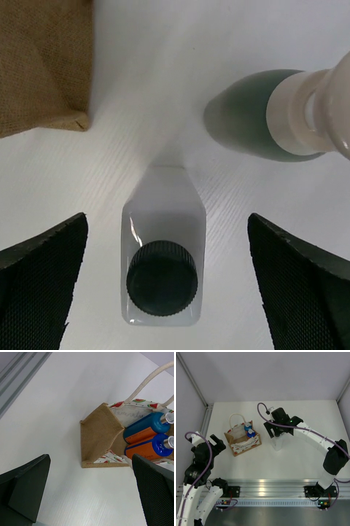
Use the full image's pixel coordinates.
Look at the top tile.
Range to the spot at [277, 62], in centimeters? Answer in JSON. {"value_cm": 29.8}
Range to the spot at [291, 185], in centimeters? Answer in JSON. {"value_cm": 31.8}
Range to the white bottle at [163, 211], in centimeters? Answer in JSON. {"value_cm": 15.1}
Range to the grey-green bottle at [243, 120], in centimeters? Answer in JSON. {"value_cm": 18.5}
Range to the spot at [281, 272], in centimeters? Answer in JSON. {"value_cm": 10.2}
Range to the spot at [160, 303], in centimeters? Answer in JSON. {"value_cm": 13.7}
